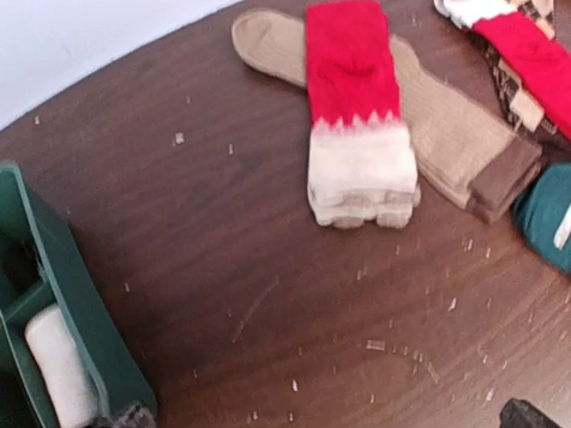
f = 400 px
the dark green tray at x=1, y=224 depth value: 30.2cm
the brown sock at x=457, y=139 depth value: 30.1cm
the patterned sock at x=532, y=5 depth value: 36.6cm
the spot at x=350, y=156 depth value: 29.9cm
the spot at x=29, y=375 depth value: 21.6cm
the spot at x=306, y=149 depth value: 33.1cm
